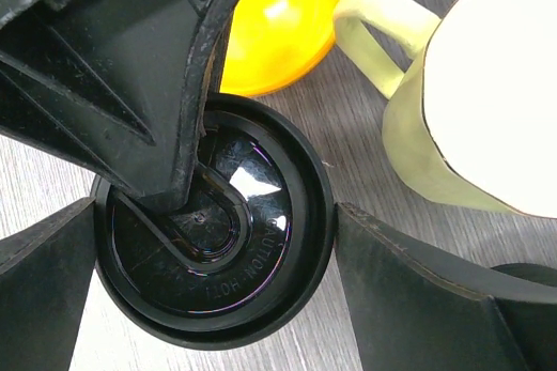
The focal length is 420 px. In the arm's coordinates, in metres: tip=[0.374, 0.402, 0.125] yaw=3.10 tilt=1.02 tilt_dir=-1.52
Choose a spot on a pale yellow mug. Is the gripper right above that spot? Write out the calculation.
Pale yellow mug: pixel (473, 124)
Going straight down, the gripper lands at: (213, 212)
Error right in the image: about 0.084 m
Error up in the image: about 0.028 m
Image right, in the arm's axes = (cos(yaw), sin(yaw)) = (cos(3.10), sin(3.10)) = (-0.999, 0.042)
Image up, in the arm's axes = (-sin(yaw), cos(yaw)) = (-0.042, -0.999)
Move = error right * image right + error up * image up = 0.084 * (-0.999, 0.042) + 0.028 * (-0.042, -0.999) = (-0.085, -0.024) m
New position = tip + move = (0.374, 0.402) + (-0.085, -0.024) = (0.289, 0.378) m
Length of the move = sqrt((-0.085)^2 + (-0.024)^2) = 0.088 m
Lined up (within 0.02 m)? 0.088 >= 0.02, so no
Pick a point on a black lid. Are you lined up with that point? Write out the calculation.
Black lid: pixel (212, 274)
Going straight down, the gripper lands at: (213, 212)
Error right in the image: about 0.001 m
Error up in the image: about -0.020 m
Image right, in the arm's axes = (cos(yaw), sin(yaw)) = (cos(3.10), sin(3.10)) = (-0.999, 0.042)
Image up, in the arm's axes = (-sin(yaw), cos(yaw)) = (-0.042, -0.999)
Move = error right * image right + error up * image up = 0.001 * (-0.999, 0.042) + (-0.020) * (-0.042, -0.999) = (0.000, 0.020) m
New position = tip + move = (0.374, 0.402) + (0.000, 0.020) = (0.374, 0.422) m
Length of the move = sqrt(0.000^2 + 0.020^2) = 0.02000 m
Lined up (within 0.02 m)? 0.02000 >= 0.02, so no
